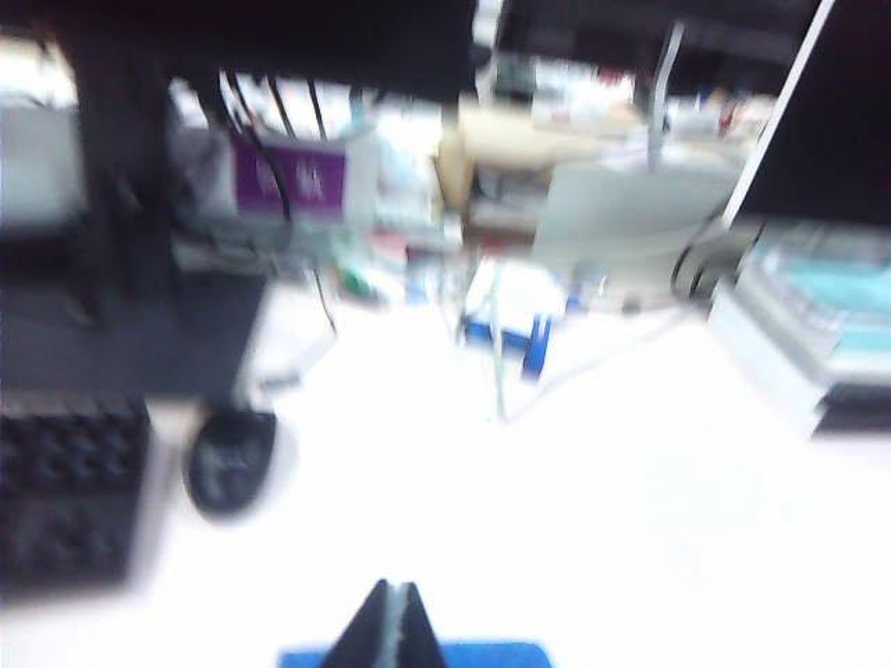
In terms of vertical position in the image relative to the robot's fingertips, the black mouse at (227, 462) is further up.
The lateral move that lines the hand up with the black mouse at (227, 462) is 15.5 centimetres to the left.
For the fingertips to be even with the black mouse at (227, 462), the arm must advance 28.0 centimetres.
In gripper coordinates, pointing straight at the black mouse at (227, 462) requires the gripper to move down.
